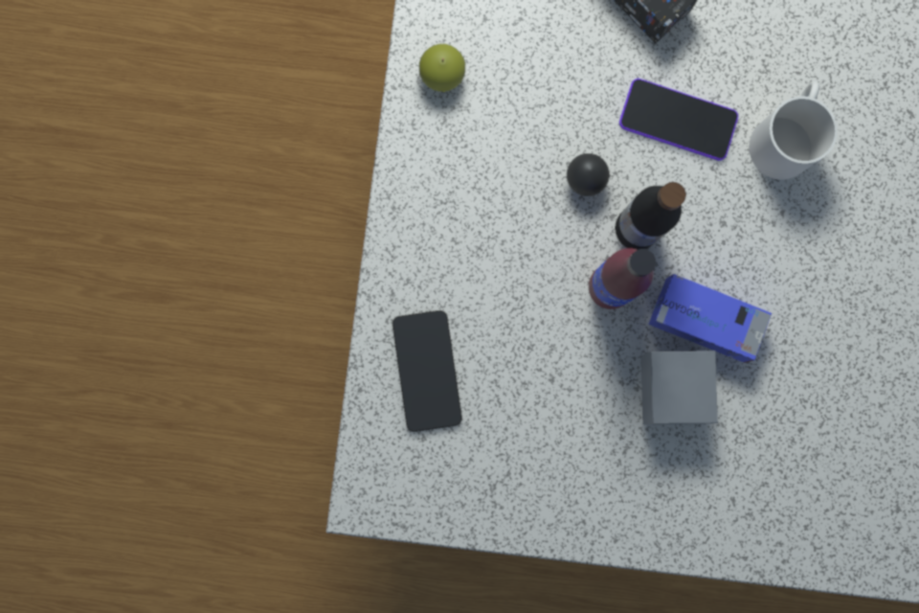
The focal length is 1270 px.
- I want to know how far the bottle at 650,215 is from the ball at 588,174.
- 0.14 m.
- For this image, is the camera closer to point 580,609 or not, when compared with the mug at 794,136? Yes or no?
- No.
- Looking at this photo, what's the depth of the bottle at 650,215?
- 1.52 m.
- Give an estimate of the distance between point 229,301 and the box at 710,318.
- 1.03 m.
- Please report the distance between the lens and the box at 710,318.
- 1.63 m.
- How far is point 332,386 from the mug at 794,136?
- 0.99 m.
